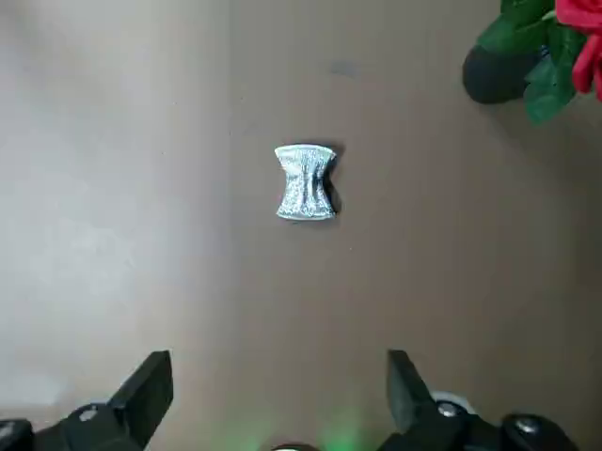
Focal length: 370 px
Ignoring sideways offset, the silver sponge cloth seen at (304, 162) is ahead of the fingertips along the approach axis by 43.0 cm.
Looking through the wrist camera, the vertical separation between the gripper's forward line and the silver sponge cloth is 10.7 cm up.
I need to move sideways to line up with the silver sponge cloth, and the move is 1.0 cm right.
